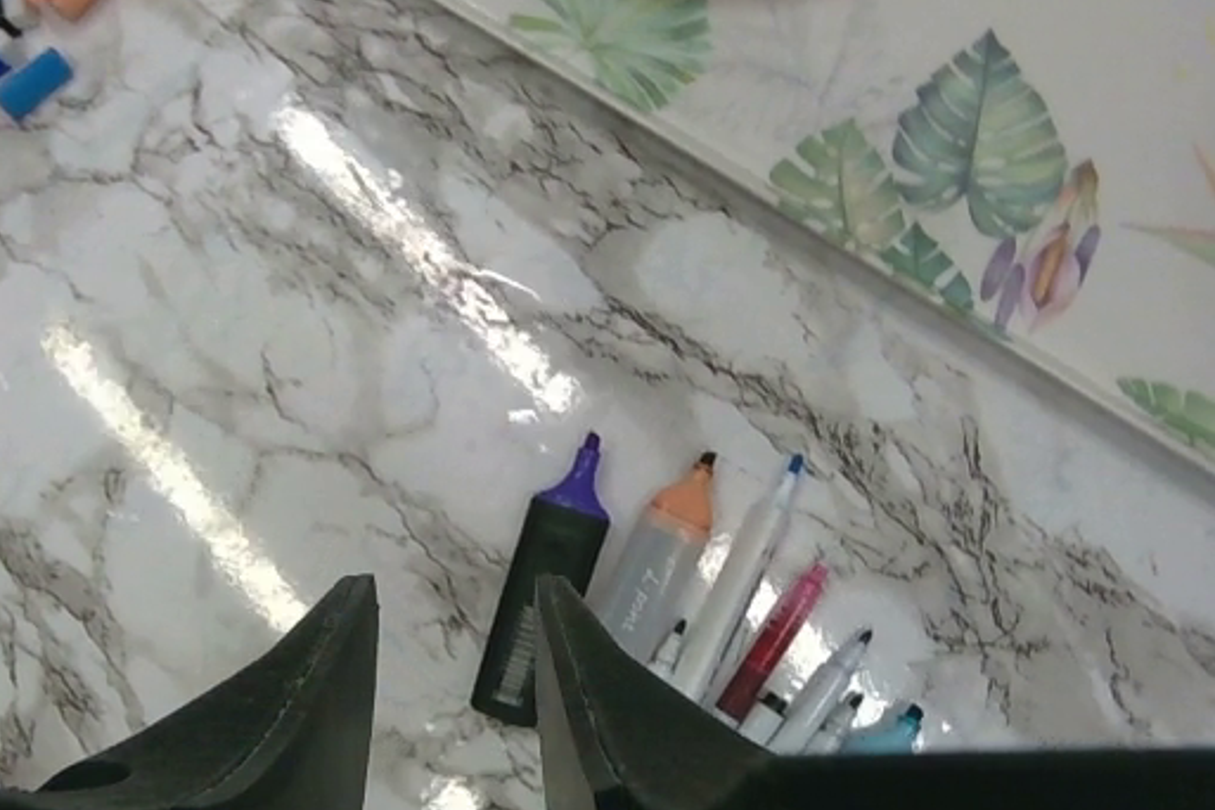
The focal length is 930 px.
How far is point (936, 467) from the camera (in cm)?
30.7
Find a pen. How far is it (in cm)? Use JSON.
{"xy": [709, 638], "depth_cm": 29.9}
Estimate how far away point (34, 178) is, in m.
0.361
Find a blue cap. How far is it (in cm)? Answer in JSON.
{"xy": [46, 74], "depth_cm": 35.7}
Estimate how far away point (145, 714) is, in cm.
33.1
